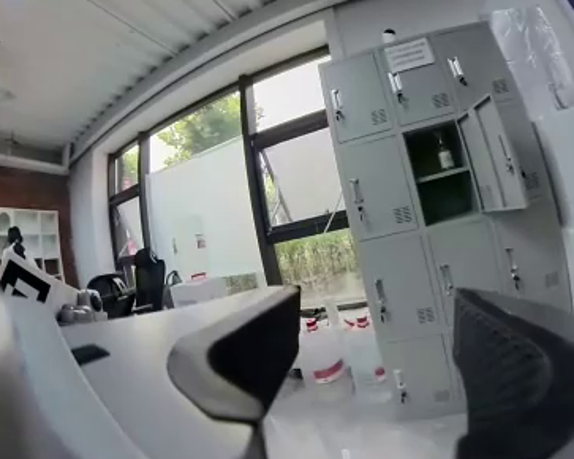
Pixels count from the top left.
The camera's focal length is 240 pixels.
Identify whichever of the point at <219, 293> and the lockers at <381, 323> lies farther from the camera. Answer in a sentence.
The point at <219, 293> is further.
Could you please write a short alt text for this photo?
A wide-angle view past dark gripper fingers toward grey metal lockers and tall windows in a bright room.
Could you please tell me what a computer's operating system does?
An operating system manages the computer's hardware and lets other programs run on it.
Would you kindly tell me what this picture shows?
It shows a tilted view of an office-like room with a bank of grey lockers, one of them standing open, beside large dark-framed windows, with plastic containers on the floor, dark chairs on the left and two dark gripper fingers in the foreground.
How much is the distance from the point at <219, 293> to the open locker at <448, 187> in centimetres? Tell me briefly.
Straight line: 176.5 cm.
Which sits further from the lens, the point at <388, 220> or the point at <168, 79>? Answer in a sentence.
That would be the point at <168, 79>.
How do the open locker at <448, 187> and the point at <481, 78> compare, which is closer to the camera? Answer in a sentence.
The point at <481, 78> is closer.
